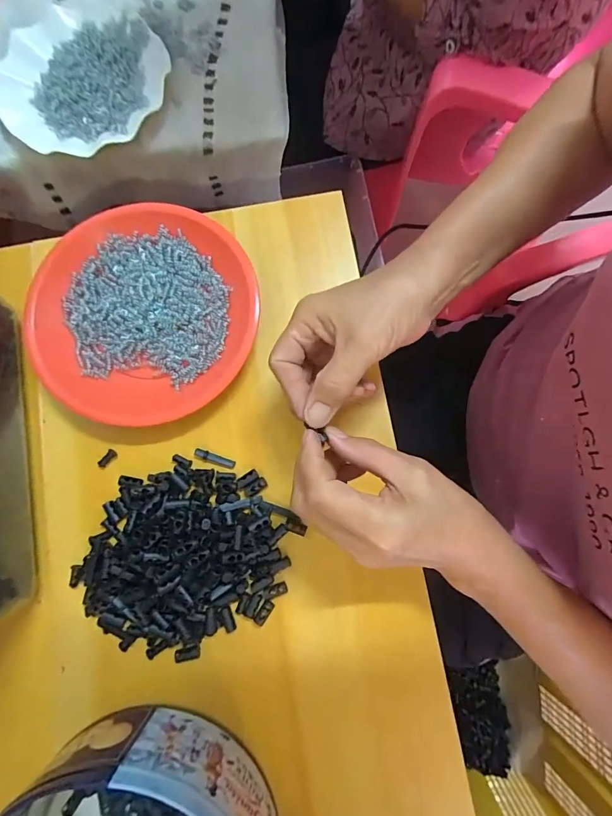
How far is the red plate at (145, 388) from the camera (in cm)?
35.4
